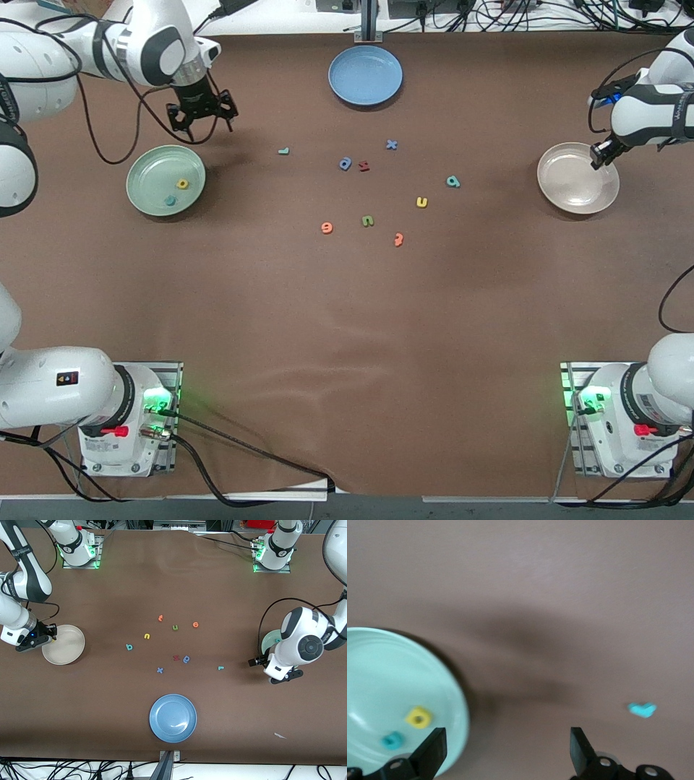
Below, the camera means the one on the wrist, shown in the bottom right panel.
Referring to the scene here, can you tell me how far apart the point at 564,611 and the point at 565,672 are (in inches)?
2.70

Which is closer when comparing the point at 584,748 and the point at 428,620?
the point at 584,748

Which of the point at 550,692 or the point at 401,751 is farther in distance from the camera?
the point at 401,751

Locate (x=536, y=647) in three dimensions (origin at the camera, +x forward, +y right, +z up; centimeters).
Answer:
(23.1, 1.6, 0.5)

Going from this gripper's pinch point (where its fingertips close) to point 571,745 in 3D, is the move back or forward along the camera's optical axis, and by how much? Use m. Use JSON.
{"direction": "back", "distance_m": 0.021}

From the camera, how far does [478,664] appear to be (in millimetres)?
238

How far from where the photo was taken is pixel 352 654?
0.231 meters

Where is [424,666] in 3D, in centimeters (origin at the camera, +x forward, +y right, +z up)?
(23.4, -10.9, -1.6)

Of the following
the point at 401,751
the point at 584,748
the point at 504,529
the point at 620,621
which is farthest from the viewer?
the point at 401,751

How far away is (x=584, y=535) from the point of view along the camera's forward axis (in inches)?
7.84

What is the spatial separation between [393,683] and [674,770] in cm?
37.1

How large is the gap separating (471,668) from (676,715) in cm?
25.1

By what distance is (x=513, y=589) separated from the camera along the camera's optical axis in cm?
21.4

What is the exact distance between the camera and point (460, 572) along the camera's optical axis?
0.693ft

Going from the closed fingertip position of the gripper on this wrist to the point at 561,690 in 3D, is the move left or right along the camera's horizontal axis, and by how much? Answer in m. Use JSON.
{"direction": "right", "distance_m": 0.056}

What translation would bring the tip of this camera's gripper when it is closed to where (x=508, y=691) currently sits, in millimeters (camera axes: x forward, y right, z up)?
(82, -7, 16)

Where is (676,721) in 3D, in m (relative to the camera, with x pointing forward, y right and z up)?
(0.253, 0.187, -0.084)

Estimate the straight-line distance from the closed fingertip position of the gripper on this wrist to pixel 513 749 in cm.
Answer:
12.2

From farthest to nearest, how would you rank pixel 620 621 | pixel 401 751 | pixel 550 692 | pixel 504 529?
1. pixel 401 751
2. pixel 550 692
3. pixel 620 621
4. pixel 504 529

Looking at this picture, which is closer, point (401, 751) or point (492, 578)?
point (492, 578)

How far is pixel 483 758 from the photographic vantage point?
0.275 meters

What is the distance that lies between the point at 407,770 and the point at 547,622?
0.566 ft

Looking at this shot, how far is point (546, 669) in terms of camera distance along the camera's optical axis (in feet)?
0.781

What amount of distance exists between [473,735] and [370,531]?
24.6 centimetres

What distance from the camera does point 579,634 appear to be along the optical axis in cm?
22.6

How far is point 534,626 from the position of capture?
0.225m

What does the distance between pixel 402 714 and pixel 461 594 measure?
163 millimetres
